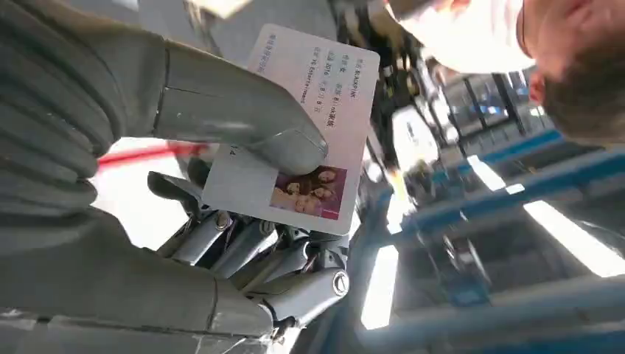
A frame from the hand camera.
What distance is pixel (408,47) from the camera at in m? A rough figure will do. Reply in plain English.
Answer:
Pixel (408,47) appears at a camera distance of 2.1 meters.
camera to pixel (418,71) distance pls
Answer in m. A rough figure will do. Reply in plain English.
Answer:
Looking through the camera, pixel (418,71) is about 2.1 meters away.
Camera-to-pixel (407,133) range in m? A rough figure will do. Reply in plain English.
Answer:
The estimated depth of pixel (407,133) from the camera is 1.9 meters.
